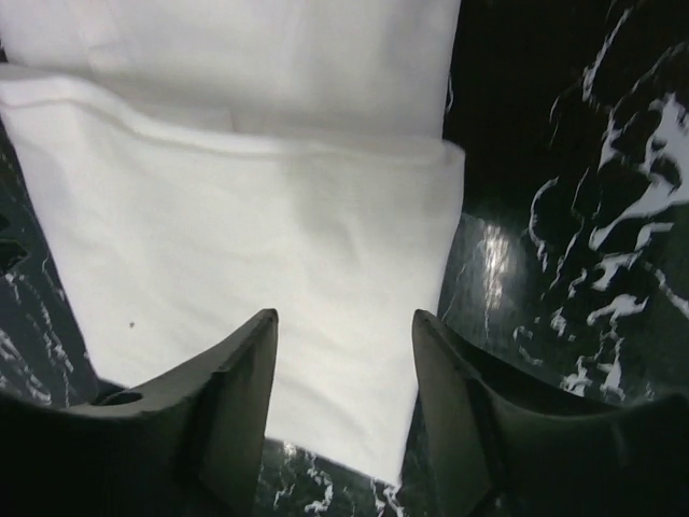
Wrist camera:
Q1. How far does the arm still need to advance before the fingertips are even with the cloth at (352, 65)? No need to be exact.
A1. 3 in

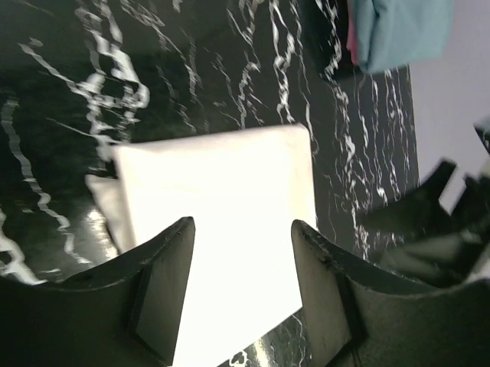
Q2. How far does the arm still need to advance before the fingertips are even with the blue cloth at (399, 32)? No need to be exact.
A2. 14 in

